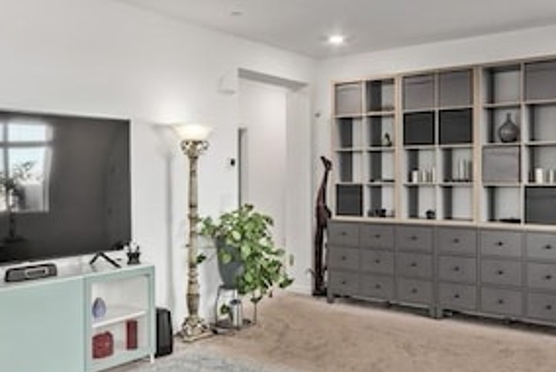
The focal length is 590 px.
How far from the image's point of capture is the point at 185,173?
4951 mm

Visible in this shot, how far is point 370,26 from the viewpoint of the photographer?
514 cm

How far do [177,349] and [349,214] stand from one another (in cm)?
248

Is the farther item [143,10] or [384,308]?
[384,308]

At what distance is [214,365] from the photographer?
4036 mm

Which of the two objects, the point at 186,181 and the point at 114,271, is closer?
the point at 114,271

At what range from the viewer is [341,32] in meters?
5.34

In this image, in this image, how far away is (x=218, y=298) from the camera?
5.19 metres

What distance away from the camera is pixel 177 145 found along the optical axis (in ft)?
16.0

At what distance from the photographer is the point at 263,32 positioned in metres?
5.33

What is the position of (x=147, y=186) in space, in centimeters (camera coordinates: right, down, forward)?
(-103, 1, 463)

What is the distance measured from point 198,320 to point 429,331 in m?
1.90

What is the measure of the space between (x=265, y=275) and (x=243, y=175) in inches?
79.7

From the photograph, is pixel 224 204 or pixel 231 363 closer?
pixel 231 363

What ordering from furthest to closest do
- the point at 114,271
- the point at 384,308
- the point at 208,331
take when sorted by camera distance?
the point at 384,308 → the point at 208,331 → the point at 114,271

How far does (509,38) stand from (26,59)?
4090 mm

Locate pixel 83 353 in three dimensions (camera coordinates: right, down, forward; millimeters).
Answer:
(-1216, 1041, 3667)

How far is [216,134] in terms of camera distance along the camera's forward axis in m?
5.27

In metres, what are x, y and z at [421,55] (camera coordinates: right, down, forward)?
(1.42, -1.29, 5.90)

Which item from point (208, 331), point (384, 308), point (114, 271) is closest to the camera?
point (114, 271)

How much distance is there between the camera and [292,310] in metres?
5.74

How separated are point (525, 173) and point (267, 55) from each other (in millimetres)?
2635

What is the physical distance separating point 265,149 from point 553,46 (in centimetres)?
316
